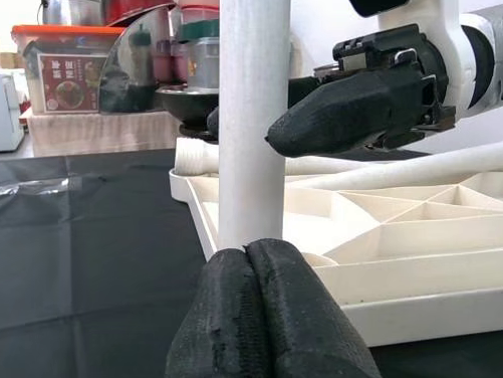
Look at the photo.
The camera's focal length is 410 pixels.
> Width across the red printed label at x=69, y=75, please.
15.4 centimeters
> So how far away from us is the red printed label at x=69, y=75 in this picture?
118.7 centimeters
